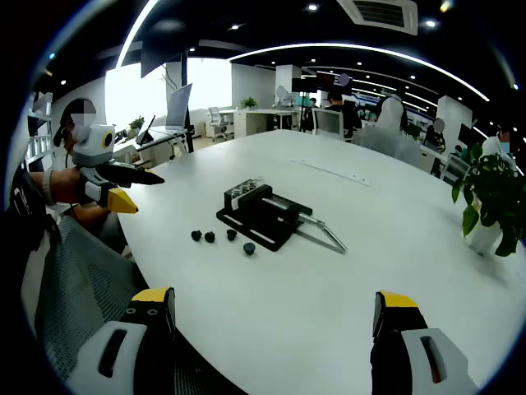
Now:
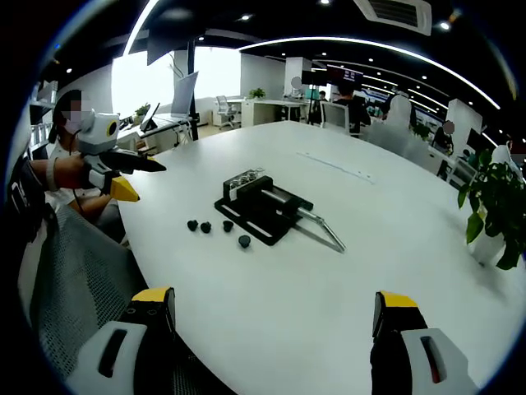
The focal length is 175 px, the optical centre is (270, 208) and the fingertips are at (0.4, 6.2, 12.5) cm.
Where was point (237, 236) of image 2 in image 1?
[242, 244]
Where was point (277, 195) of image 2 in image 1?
[278, 202]
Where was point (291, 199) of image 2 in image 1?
[291, 206]
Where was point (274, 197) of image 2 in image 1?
[275, 204]
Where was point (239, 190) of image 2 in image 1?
[240, 199]
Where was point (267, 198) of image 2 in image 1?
[268, 206]
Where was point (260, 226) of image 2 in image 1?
[262, 233]
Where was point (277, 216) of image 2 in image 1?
[279, 222]
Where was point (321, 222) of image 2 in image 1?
[322, 226]
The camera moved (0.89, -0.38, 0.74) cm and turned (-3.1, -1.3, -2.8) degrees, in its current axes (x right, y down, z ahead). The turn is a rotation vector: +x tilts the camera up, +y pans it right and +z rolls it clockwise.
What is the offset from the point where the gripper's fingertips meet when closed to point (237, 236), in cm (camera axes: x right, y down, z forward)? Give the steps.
Match in image 1: (242, 244)
Lens distortion: small
Corrected for the turn = (242, 244) rotated by (3.1, 1.3, 2.8) degrees = (245, 233)
Shift in x = 245 - 237 = 8 px, too small to triangulate
Estimated depth ~ 27.1 cm
Right of the camera ~ -5.2 cm
Down from the camera ~ 4.5 cm
From the fingertips = (right, down, depth) - fingertips = (-5.2, 4.5, 27.1) - (0.4, 6.2, 12.5) = (-5.6, -1.7, 14.6) cm
Would closing now pinch that exact spot? no
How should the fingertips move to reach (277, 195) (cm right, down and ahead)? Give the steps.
Match in image 1: (278, 202)
Lens distortion: small
Corrected for the turn = (278, 202) rotated by (3.1, 1.3, 2.8) degrees = (283, 193)
Shift in x = 283 - 277 = 6 px, too small to triangulate
Estimated depth ~ 30.9 cm
Right of the camera = (x - centre x) * depth / focal length = (277 - 270) * 30.9 / 175 = 1.2 cm
Down from the camera = (y - centre y) * depth / focal length = (195 - 208) * 30.9 / 175 = -2.3 cm
From the fingertips = (right, down, depth) - fingertips = (1.2, -2.3, 30.9) - (0.4, 6.2, 12.5) = (0.8, -8.5, 18.4) cm
Would closing now pinch that exact spot? no
